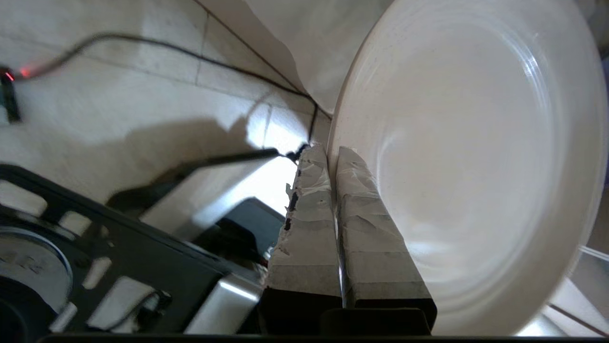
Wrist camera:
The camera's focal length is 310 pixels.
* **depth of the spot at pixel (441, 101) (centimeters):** 16.7
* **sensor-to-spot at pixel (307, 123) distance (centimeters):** 80.4
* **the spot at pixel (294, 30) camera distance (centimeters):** 41.6
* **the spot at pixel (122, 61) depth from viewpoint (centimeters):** 61.5
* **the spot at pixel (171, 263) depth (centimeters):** 30.0
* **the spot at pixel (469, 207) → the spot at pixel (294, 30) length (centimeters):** 33.5
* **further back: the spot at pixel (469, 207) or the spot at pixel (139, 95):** spot at pixel (139, 95)
